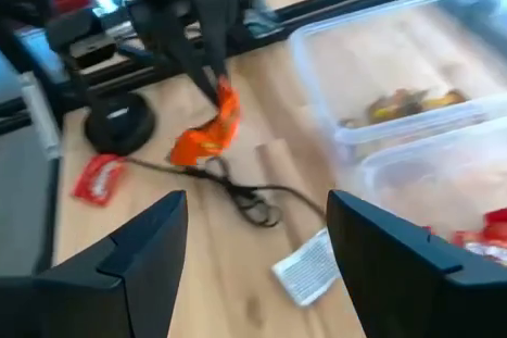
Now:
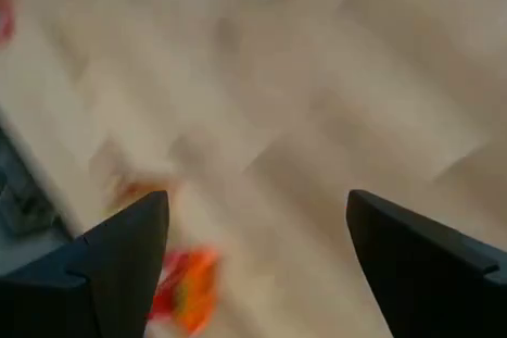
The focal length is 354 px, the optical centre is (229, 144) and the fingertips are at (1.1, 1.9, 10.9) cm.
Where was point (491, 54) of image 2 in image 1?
out of view
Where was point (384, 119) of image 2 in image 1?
out of view
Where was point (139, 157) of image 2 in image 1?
out of view
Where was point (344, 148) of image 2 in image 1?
out of view
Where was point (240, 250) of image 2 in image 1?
out of view
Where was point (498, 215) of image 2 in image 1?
out of view
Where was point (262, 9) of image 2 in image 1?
[292, 310]
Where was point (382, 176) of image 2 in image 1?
out of view
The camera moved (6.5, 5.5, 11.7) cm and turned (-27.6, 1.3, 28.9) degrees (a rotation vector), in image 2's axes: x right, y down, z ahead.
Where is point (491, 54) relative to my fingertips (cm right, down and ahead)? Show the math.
In image 1: out of view, so can't triangulate
Depth ≈ 24.5 cm
Right of the camera ≈ 18.3 cm
Down from the camera ≈ -6.3 cm
Offset = (right, down, depth) - fingertips = (18.3, -6.3, 24.5) - (1.1, 1.9, 10.9) = (17.2, -8.2, 13.6) cm
Between the fingers? no
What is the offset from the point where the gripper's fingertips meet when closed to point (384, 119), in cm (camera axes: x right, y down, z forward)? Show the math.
In image 1: out of view, so can't triangulate
Depth ≈ 26.8 cm
Right of the camera = (x - centre x) · depth / focal length = (384 - 229) · 26.8 / 354 = 11.7 cm
Down from the camera = (y - centre y) · depth / focal length = (119 - 144) · 26.8 / 354 = -1.9 cm
Offset = (right, down, depth) - fingertips = (11.7, -1.9, 26.8) - (1.1, 1.9, 10.9) = (10.6, -3.8, 15.9) cm
Between the fingers? no
